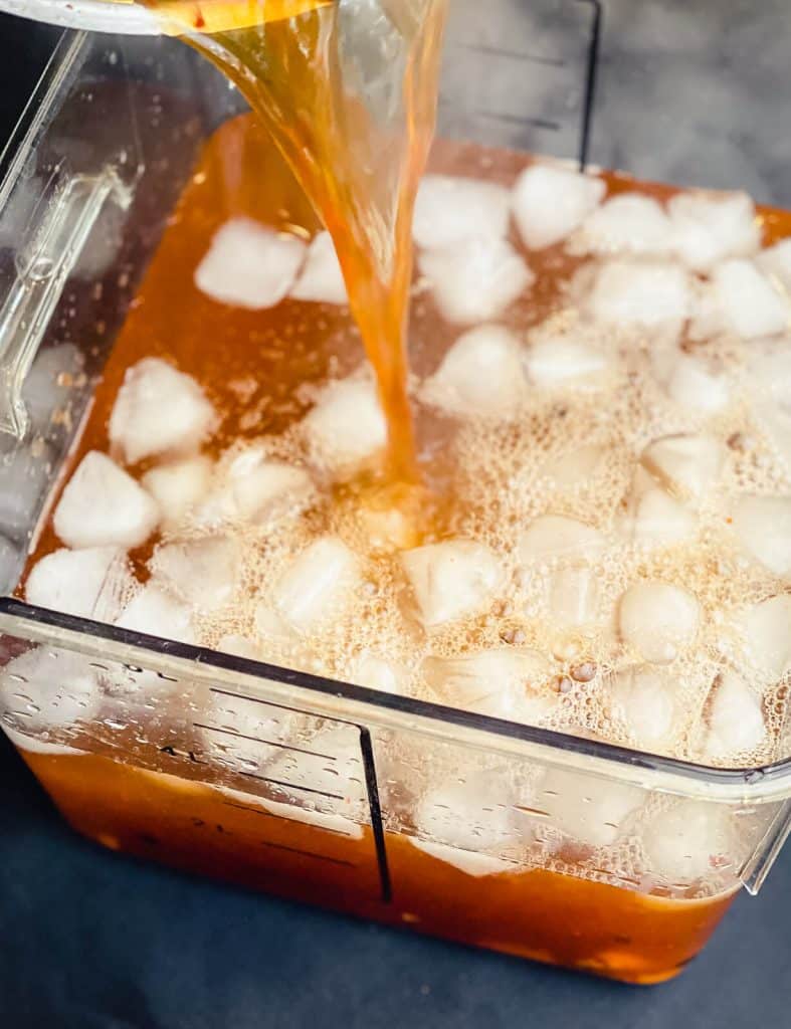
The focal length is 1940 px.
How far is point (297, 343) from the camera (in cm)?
60.5
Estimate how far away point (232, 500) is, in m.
0.56
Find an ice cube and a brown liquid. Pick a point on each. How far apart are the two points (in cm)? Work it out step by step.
Ice cube: at (495, 683), depth ≈ 51.3 cm
Brown liquid: at (353, 875), depth ≈ 53.7 cm
Gap across the image ≈ 6.7 cm
Depth gap = 53.7 - 51.3 = 2.4 cm
Total distance = √(gap across the image² + depth gap²) = √(6.7² + 2.4²) = 7.1 cm
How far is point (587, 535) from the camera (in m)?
0.55
